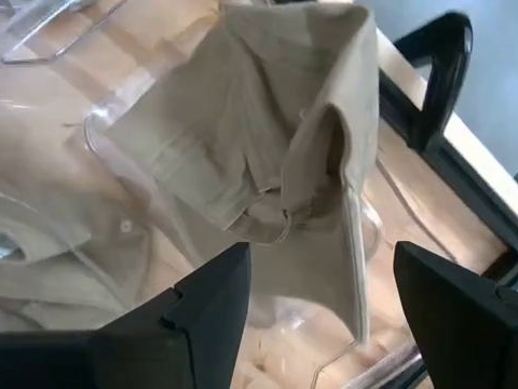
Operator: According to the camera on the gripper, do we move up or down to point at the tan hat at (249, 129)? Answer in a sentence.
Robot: In the wrist camera frame, the gripper points at the tan hat at (249, 129) by going up.
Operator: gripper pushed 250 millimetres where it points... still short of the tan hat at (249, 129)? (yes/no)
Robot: no
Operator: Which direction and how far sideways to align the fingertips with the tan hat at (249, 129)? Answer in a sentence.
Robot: I need to move sideways to line up with the tan hat at (249, 129), and the move is 42 millimetres to the left.
